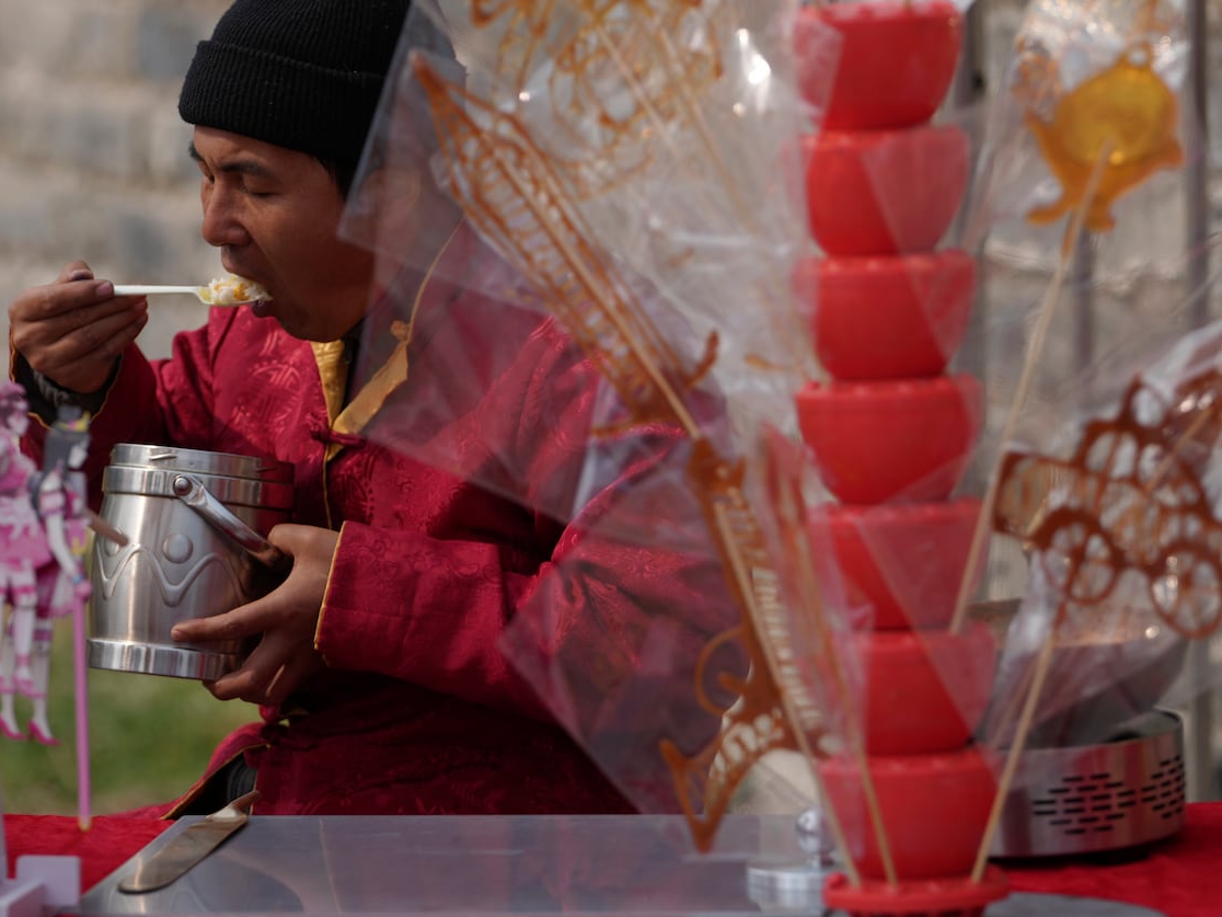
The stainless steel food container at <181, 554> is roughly 0.12 metres across.
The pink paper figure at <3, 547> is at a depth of 1.92 metres.
